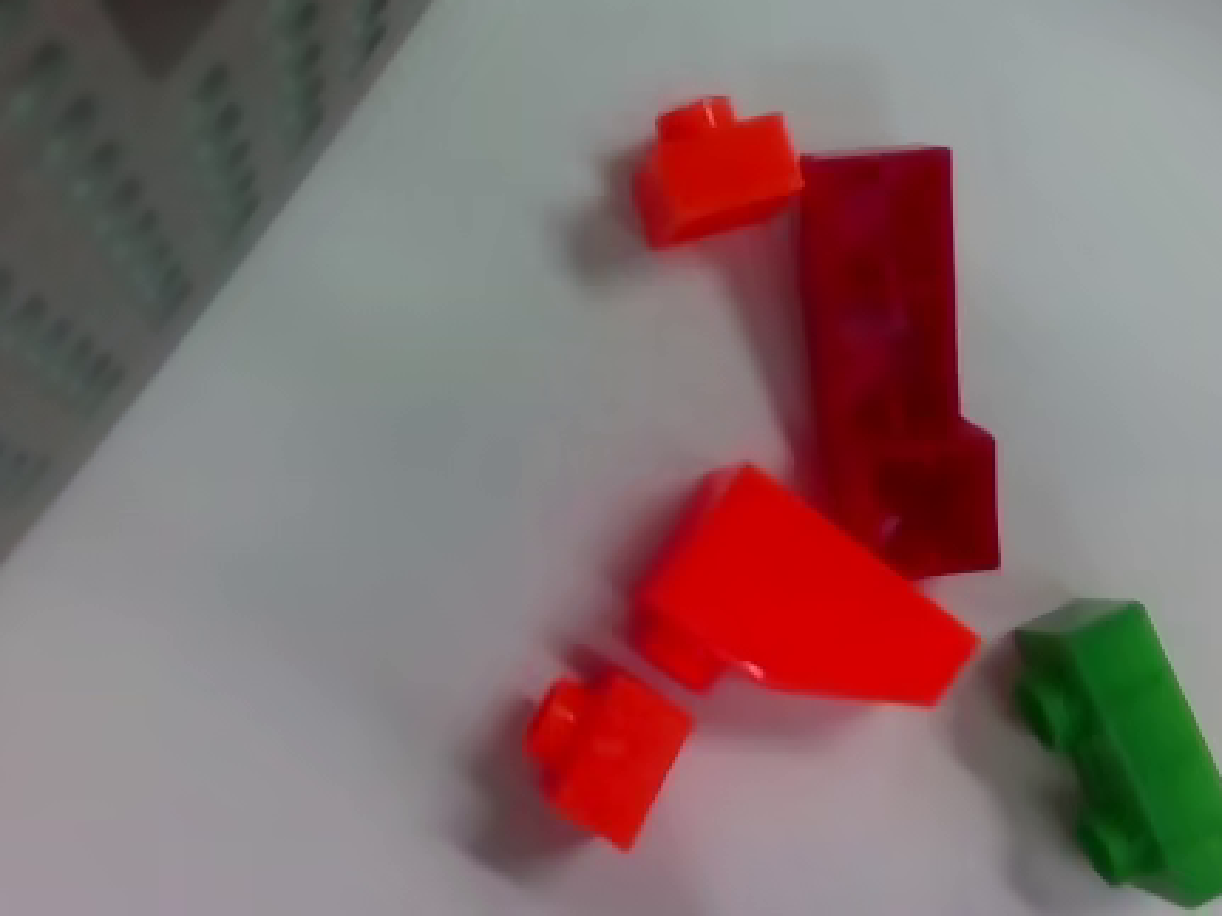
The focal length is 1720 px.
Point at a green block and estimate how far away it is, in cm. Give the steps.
Position in the image: (1132, 747)
Edge pixels: (1074, 782), (1198, 726)
Apparent size = sqrt((1198 - 1074)^2 + (782 - 726)^2) = 136 px
Actual size: about 1.5 cm
Distance = focal length * actual size / apparent size = 1720 * 1.5 / 136 = 19.0 cm
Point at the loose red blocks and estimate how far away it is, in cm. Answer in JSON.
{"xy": [792, 596], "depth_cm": 18.3}
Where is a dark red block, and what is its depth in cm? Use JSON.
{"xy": [897, 353], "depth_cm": 19.6}
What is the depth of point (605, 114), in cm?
20.4
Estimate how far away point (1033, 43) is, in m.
0.210
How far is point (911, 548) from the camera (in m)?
0.192
